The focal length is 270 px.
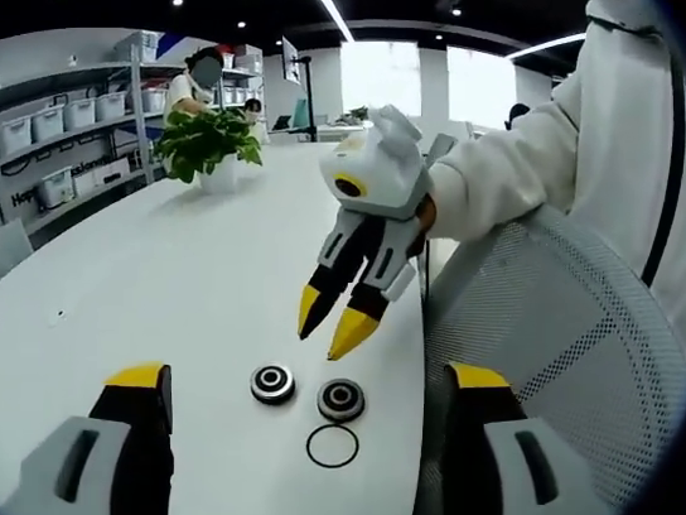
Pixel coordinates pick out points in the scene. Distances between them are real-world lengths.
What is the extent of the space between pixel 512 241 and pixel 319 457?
286 mm

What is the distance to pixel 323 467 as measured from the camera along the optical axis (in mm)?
171

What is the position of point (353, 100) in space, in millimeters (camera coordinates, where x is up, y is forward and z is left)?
(3227, 4828, -287)

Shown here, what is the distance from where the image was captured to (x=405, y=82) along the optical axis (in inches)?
176.17

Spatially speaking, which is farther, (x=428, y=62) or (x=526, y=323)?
(x=428, y=62)

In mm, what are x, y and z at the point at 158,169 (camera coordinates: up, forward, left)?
(877, 2103, 1840)

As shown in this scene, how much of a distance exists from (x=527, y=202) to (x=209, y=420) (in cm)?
39.1

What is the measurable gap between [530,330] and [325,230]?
1.407ft

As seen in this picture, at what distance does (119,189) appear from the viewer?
1885mm

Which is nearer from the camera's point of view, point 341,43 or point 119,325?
point 119,325

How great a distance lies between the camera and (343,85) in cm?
471.9

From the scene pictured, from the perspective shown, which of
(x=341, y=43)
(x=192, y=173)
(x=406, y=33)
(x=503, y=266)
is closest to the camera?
(x=503, y=266)

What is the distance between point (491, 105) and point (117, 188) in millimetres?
6384

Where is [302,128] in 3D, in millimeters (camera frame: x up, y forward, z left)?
(1051, 1970, 317)

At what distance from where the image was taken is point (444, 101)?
4498 millimetres

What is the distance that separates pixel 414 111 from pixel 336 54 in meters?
2.048

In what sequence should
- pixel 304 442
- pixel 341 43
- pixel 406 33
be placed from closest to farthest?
pixel 304 442 < pixel 406 33 < pixel 341 43

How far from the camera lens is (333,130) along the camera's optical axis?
3.298m

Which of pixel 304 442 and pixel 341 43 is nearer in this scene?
pixel 304 442

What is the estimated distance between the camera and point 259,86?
3.803 m

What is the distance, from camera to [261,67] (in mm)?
3606

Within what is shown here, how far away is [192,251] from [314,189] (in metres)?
0.435

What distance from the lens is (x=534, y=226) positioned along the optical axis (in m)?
0.227
